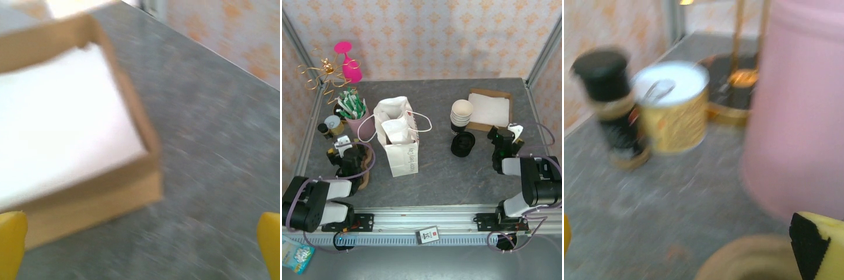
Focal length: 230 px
Right now, the pink cup at pixel (806, 111) is 87 mm from the gripper tips.
